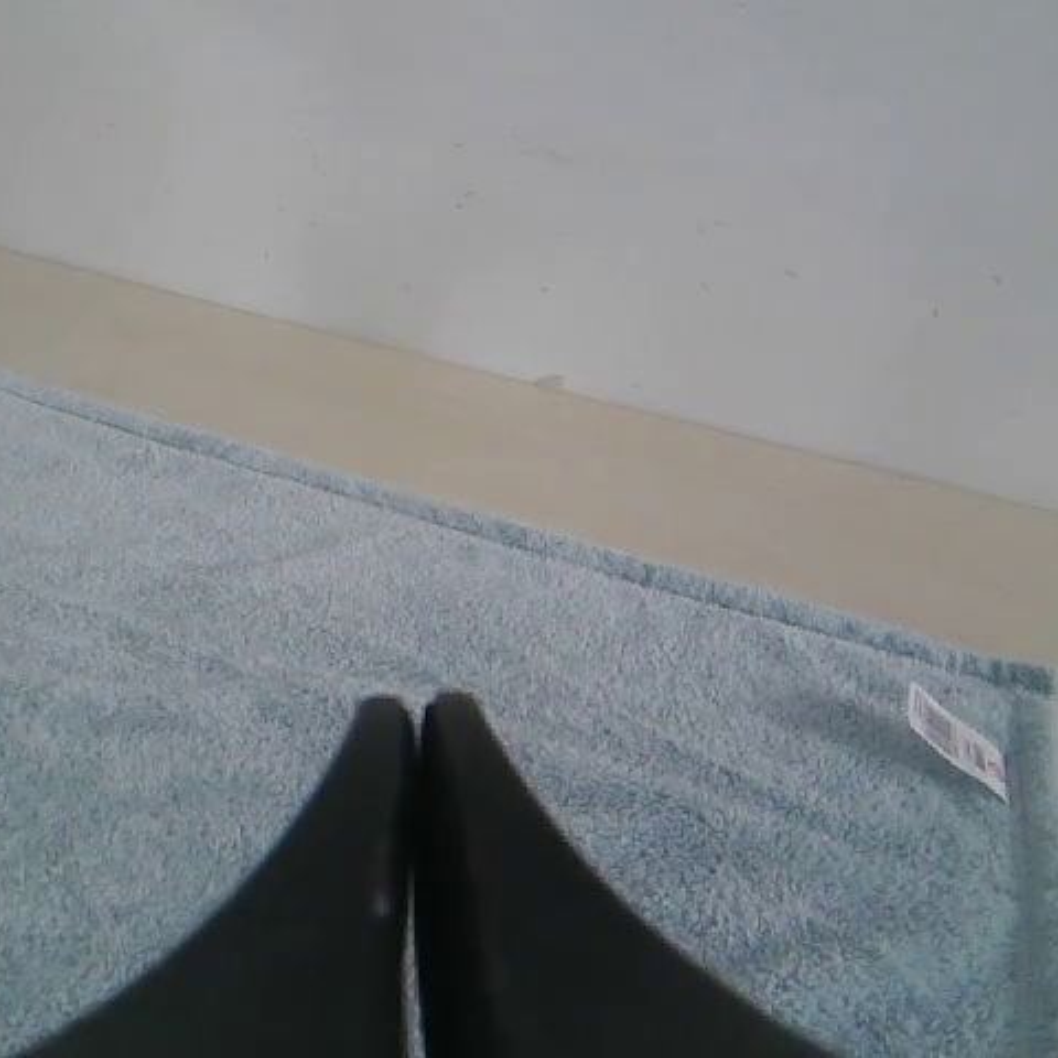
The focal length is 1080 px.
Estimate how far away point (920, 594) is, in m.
0.523
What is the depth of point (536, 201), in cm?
65.6
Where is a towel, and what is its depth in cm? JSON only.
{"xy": [58, 644], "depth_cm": 43.5}
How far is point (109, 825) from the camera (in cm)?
35.6
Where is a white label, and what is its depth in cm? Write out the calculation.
Location: (944, 732)
Edge pixels: (908, 703), (1005, 779)
Size in the image = √((1005 − 908)² + (779 − 703)²) = 123 px
True size ≈ 4.5 cm
Depth = focal length × true size / size in the image = 1080 × 4.5 / 123 = 39.5 cm
